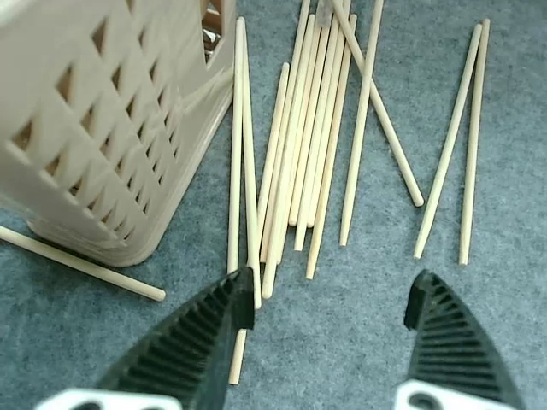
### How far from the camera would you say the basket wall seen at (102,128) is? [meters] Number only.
0.12

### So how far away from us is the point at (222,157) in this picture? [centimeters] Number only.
23

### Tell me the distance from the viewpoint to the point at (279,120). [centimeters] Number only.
24

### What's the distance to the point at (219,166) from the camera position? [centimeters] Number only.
22

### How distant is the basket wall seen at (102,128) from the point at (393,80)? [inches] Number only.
8

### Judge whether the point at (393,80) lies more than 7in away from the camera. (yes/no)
yes

